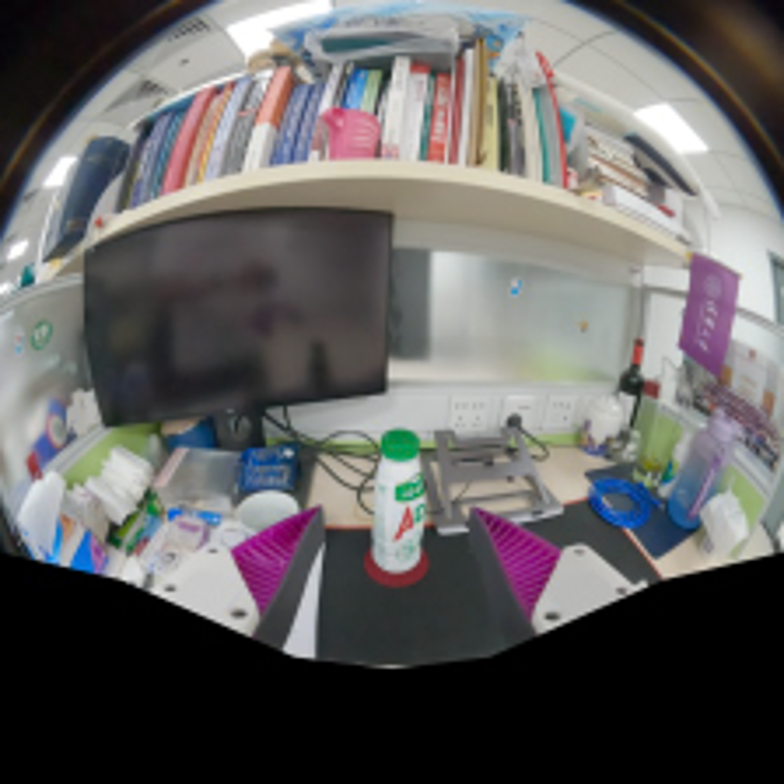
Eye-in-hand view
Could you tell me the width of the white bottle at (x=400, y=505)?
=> around 2.1 inches
